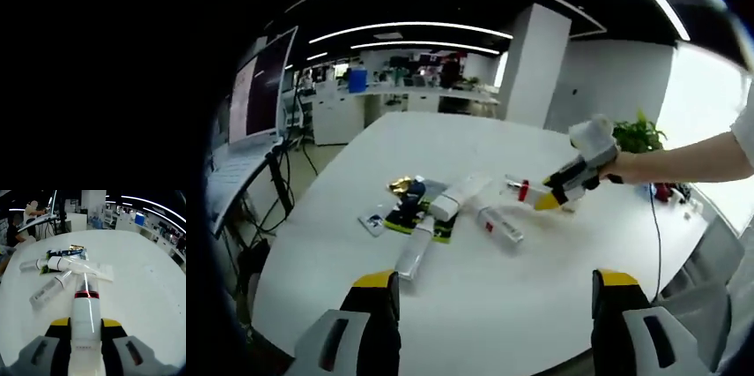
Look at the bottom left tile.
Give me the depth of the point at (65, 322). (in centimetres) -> 8.4
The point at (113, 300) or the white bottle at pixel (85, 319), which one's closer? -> white bottle at pixel (85, 319)
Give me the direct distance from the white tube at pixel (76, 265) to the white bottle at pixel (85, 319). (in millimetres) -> 148
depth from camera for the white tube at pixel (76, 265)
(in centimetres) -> 20.4
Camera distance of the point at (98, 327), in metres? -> 0.089
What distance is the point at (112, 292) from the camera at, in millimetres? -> 195
